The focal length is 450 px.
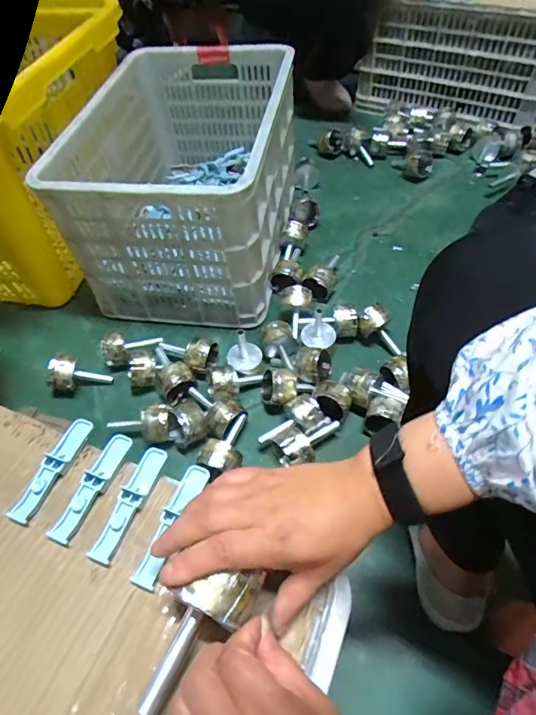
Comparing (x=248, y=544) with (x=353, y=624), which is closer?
(x=248, y=544)

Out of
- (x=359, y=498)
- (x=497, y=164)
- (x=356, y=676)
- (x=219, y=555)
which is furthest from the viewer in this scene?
(x=497, y=164)

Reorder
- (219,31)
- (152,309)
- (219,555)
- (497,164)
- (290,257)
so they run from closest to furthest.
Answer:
(219,555), (152,309), (290,257), (497,164), (219,31)

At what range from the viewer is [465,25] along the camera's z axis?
111.4cm

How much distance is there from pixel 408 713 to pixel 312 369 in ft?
1.515

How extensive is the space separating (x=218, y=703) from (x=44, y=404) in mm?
699

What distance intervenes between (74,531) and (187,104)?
40.43 inches

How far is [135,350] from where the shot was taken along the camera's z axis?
814 mm

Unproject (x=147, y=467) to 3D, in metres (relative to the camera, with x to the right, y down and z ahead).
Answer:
(-0.108, 0.097, 0.397)

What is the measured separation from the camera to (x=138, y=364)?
76.6 cm

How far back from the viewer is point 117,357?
31.65 inches

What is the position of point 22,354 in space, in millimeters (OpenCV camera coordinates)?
(-500, -5, 908)

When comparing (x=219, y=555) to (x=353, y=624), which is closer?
(x=219, y=555)

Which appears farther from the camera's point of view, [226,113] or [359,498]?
[226,113]

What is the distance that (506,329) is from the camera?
0.317m

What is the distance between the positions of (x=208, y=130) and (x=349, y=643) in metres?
1.112

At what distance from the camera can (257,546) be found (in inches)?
11.14

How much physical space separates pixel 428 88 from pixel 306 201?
58.3 cm

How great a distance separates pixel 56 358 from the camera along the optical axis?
78.2 cm

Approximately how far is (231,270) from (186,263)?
0.271 feet

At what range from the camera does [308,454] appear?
65.7 cm

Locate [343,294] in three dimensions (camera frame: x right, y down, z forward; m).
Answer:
(0.156, -0.130, 0.922)

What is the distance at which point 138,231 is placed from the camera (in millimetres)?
731
